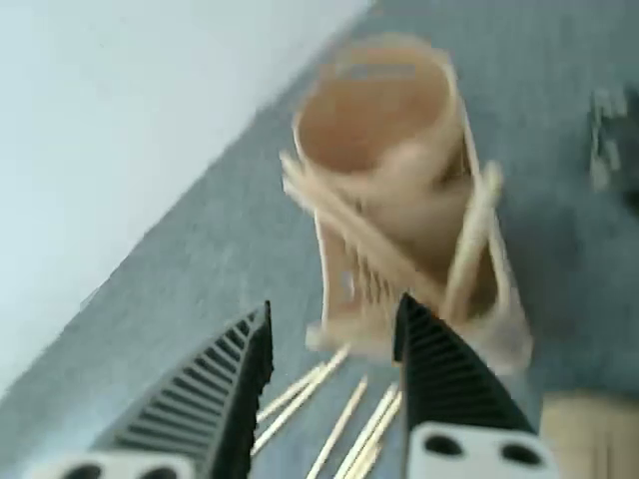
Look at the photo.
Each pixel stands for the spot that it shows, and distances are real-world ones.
<question>How far would I have to move to get from the spot at (525, 43) to the spot at (602, 332) in a straight line? Answer in a sentence.</question>
<answer>As the crow flies, the spot at (525, 43) to the spot at (602, 332) is 26.4 centimetres.</answer>
<question>Now find how far the spot at (306, 322) is from the spot at (437, 418). Answer in a sentence.</question>
<answer>A straight line from the spot at (437, 418) to the spot at (306, 322) would be 30.2 centimetres long.</answer>
<question>Judging from the image, how far is the spot at (605, 35) from the spot at (602, 172)? Answer in a sentence.</question>
<answer>Measured point to point, the spot at (605, 35) and the spot at (602, 172) are 13.8 centimetres apart.</answer>
<question>Does the spot at (525, 43) appear deeper in the image than the spot at (602, 172)? True or false?</question>
<answer>True</answer>
<question>Which has the larger distance to the camera, the spot at (602, 332) or the spot at (437, 418)? Answer in a sentence.</question>
<answer>From the camera's viewpoint, the farther of the spot at (602, 332) and the spot at (437, 418) is the spot at (602, 332).</answer>
<question>Work out how far the spot at (605, 35) is from the camera's viewpoint. Answer in a sentence.</question>
<answer>The camera sees the spot at (605, 35) at a depth of 37.3 centimetres.</answer>
<question>distance from camera to the spot at (532, 124)? Answer in a sentence.</question>
<answer>The estimated depth of the spot at (532, 124) from the camera is 36.1 centimetres.</answer>
